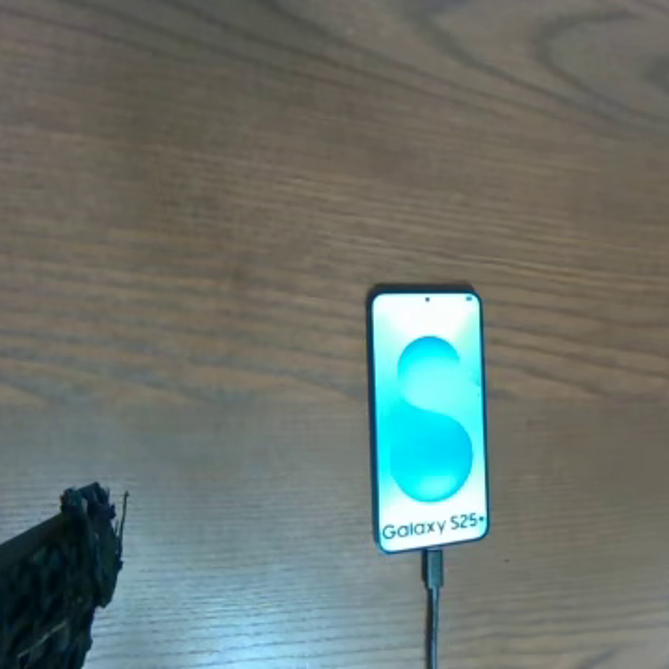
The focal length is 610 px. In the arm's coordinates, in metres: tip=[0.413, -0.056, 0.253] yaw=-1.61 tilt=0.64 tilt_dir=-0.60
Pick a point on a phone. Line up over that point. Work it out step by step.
Phone: at (430, 467)
Spot straight below the gripper: (217, 427)
Error right in the image ≈ 0.126 m
Error up in the image ≈ -0.026 m
Image right, in the arm's axes = (cos(yaw), sin(yaw)) = (cos(-1.61), sin(-1.61)) = (-0.039, -0.999)
Image up, in the arm's axes = (-sin(yaw), cos(yaw)) = (0.999, -0.039)
Move = error right × image right + error up × image up = 0.126 × (-0.039, -0.999) + (-0.026) × (0.999, -0.039) = (-0.031, -0.125) m
Target = tip + move = (0.413, -0.056) + (-0.031, -0.125) = (0.382, -0.181) m
Distance to move = √((-0.031)² + (-0.125)²) = 0.129 m
Lined up before moving (within 0.02 m)? 0.129 ≥ 0.02, so no
